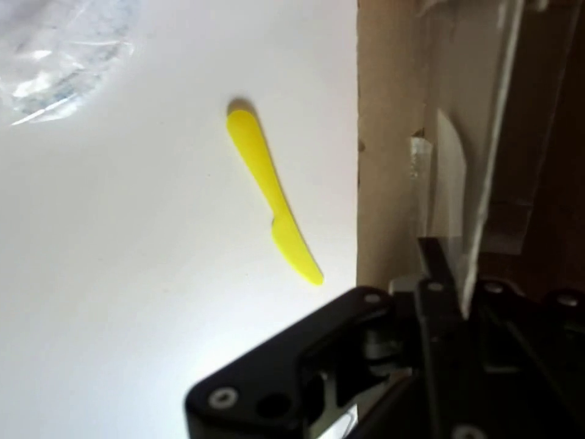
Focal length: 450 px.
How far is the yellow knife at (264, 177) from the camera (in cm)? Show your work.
Physical span ≈ 17.0 cm
Opposite edges: (233, 101), (307, 281)
Span in the image = √((307 − 233)² + (281 − 101)²) = 195 px
Distance from the camera = focal length × physical span / span in the image = 450 × 17.0 / 195 = 39.2 cm
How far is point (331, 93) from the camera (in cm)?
34.4
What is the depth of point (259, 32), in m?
0.317
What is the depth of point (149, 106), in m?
0.322
